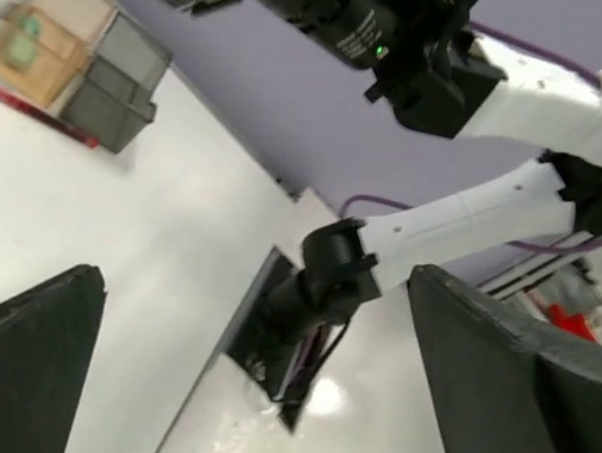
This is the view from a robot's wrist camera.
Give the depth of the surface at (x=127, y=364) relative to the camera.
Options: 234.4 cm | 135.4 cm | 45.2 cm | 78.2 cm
45.2 cm
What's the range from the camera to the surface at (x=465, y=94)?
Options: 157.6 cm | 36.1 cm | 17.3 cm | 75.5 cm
36.1 cm
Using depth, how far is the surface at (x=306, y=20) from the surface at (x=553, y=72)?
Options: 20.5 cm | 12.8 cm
20.5 cm
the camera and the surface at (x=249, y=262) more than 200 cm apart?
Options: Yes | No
No
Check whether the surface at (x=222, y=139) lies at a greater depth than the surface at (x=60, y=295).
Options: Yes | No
Yes
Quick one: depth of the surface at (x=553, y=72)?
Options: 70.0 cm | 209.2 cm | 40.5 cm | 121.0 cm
40.5 cm
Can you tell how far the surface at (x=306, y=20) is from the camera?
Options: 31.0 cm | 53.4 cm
31.0 cm
